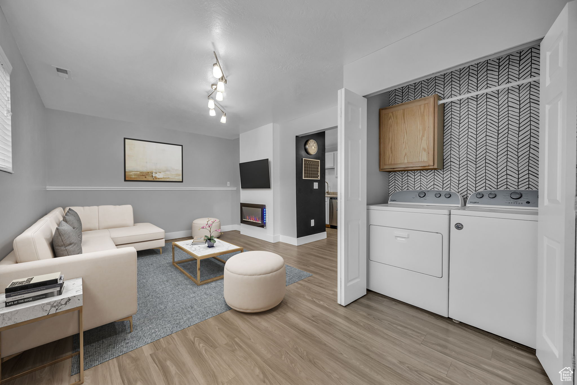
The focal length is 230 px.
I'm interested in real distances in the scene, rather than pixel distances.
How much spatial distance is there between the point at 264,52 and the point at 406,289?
265 centimetres

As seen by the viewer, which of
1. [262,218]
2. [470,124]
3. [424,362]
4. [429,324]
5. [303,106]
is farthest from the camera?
[262,218]

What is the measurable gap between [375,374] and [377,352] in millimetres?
201

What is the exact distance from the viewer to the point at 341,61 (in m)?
2.40

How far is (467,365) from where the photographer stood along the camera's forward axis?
1.45 metres

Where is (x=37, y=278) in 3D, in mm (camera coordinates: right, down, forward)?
(-1416, 484, 1299)

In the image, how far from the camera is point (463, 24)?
5.62ft

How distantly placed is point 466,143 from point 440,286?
4.68 feet

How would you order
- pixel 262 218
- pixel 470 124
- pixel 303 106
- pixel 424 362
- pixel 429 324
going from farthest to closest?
pixel 262 218
pixel 303 106
pixel 470 124
pixel 429 324
pixel 424 362

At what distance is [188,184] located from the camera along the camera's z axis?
534 centimetres

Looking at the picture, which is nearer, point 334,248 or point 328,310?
point 328,310

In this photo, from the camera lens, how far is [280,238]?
4762mm

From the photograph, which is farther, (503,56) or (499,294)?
(503,56)

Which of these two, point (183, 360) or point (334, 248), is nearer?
point (183, 360)

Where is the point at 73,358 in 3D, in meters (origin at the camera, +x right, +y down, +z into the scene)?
(-1.41, 1.09, 1.50)

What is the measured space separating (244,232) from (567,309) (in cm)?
503

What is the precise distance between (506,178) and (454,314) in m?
1.29

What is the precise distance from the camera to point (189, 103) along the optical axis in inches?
138

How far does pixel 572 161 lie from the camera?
3.78 feet

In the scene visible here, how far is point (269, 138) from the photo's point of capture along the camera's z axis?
15.3ft

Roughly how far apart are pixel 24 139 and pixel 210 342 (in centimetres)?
281

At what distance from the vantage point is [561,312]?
121 cm

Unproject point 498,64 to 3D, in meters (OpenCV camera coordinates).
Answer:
(1.93, -1.17, 2.12)
